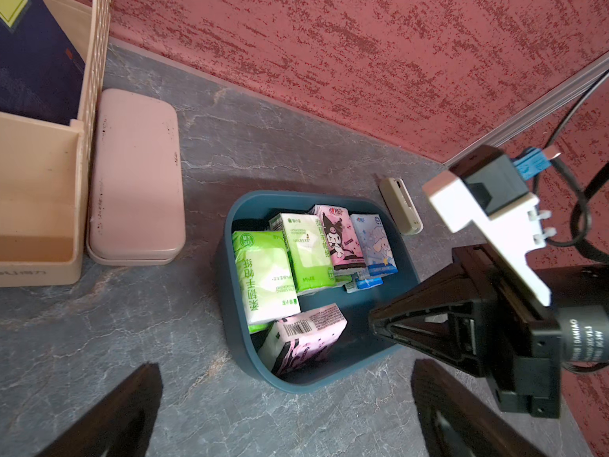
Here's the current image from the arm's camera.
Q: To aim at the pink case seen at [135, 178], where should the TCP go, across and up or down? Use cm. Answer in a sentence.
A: For the TCP to aim directly at the pink case seen at [135, 178], the required in-plane correction is 13.2 cm left and 1.7 cm up.
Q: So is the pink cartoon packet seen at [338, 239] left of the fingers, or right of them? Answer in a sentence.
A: Relative to the end effector, the pink cartoon packet seen at [338, 239] falls on the right.
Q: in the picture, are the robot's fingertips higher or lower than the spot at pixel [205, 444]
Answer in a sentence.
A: The robot's fingertips are higher in the picture.
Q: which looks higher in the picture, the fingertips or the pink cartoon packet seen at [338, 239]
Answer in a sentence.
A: The pink cartoon packet seen at [338, 239] is higher in the picture.
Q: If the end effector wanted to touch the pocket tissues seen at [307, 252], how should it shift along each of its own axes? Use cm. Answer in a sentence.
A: Using the gripper's own axes, the move from the fingertips to the pocket tissues seen at [307, 252] is 1.9 cm right, 5.1 cm down and 15.6 cm forward.
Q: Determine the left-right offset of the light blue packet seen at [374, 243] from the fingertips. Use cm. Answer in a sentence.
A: The side offset from the fingertips to the light blue packet seen at [374, 243] works out to 10.5 cm right.
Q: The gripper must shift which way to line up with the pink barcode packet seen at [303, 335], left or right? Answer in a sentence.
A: In this image, the pink barcode packet seen at [303, 335] sits on the gripper's right.
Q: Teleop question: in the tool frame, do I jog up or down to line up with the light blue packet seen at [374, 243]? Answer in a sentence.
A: For pointing at the light blue packet seen at [374, 243], the required vertical shift in the end effector's frame is down.
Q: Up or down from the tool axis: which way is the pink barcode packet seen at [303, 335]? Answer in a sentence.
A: In the gripper's own frame, pointing straight at the pink barcode packet seen at [303, 335] requires the gripper to move down.
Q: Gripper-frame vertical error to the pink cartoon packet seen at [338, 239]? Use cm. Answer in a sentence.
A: The up/down offset of the pink cartoon packet seen at [338, 239] from the tool axis, in the end effector's frame, is 5.7 cm down.
